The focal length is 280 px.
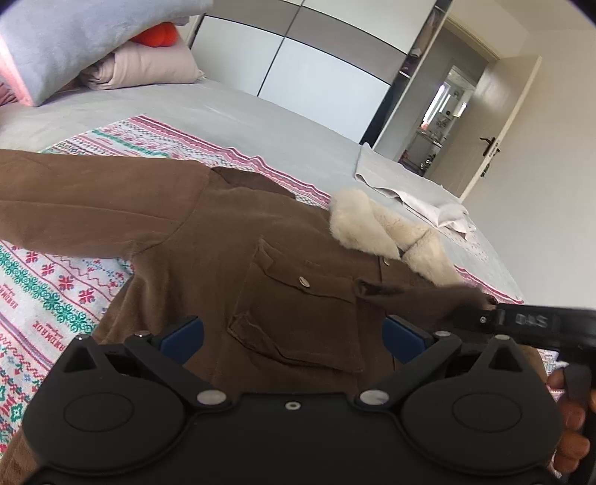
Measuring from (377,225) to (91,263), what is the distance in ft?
1.214

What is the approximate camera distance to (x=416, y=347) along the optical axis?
0.339 feet

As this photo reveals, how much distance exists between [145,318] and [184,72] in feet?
3.550

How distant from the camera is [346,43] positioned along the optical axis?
4.910 ft

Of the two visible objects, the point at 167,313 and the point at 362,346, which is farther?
the point at 362,346

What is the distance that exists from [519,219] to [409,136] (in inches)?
95.50

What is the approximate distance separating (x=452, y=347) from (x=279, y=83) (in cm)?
208.3

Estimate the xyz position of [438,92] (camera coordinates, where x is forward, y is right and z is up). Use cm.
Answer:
(284.4, 194.6, 214.7)

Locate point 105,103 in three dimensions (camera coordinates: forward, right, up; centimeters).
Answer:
(48.7, -45.3, 36.8)

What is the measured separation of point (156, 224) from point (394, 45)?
206.5 centimetres

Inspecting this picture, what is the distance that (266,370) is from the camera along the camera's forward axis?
186 millimetres

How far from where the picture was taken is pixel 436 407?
51mm

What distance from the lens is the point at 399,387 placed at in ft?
0.207

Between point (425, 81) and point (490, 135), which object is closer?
point (490, 135)

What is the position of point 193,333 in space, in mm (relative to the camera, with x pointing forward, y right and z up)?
(121, -46, -37)

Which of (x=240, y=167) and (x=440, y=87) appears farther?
(x=440, y=87)

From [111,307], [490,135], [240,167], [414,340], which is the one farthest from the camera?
[490,135]

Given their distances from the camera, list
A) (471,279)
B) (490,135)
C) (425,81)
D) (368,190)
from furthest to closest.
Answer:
(425,81) → (490,135) → (368,190) → (471,279)

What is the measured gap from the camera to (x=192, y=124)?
0.565 metres

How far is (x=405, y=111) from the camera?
305.5 cm

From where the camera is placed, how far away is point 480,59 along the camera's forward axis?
185.8 cm

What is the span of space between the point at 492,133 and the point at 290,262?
2.190 m

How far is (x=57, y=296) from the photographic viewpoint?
161 mm
